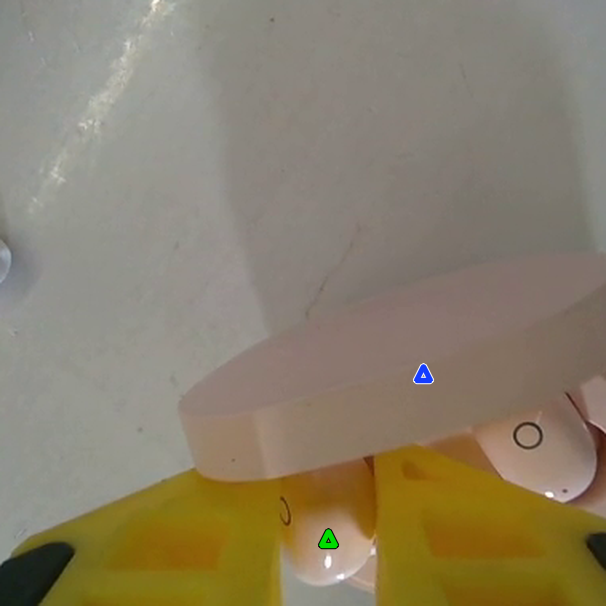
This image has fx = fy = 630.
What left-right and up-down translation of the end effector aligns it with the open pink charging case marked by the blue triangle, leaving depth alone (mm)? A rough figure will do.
Right: 9 millimetres, up: 34 millimetres.
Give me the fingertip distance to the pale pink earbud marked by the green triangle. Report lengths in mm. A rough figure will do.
11 millimetres.
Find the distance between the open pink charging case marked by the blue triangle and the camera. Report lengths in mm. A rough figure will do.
62 millimetres.
